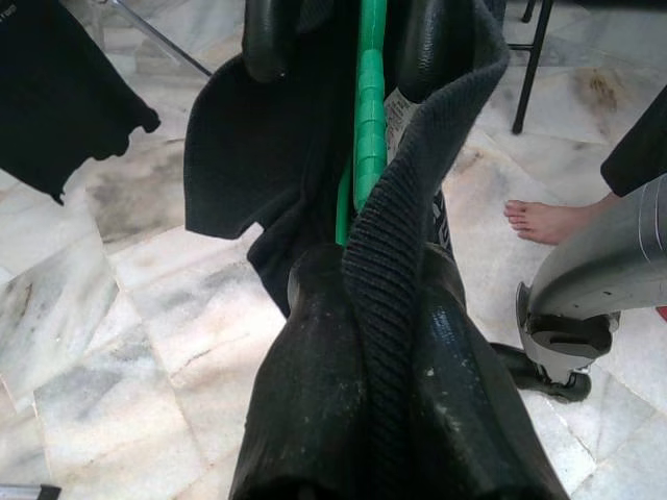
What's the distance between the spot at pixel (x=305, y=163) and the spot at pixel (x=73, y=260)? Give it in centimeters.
Approx. 107.4 centimeters.
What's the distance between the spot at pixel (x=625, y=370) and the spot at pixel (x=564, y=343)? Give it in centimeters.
Approx. 43.2 centimeters.
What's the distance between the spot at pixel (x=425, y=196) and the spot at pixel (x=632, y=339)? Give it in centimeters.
Approx. 89.5 centimeters.
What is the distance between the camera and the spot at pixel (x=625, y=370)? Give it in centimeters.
Approx. 74.7 centimeters.
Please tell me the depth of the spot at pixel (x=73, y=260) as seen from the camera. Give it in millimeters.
Approx. 1024 millimeters.
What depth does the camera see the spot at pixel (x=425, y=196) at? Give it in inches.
Approx. 2.7 inches.
